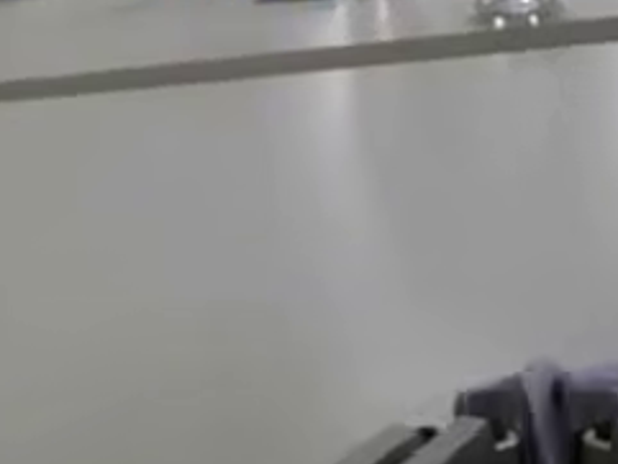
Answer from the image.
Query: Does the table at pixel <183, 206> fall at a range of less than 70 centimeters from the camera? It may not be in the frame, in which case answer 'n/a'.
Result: Yes.
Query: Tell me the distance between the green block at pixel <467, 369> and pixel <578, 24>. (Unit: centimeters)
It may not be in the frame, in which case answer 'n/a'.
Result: n/a
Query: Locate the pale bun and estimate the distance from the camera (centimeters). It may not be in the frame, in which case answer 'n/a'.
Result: n/a
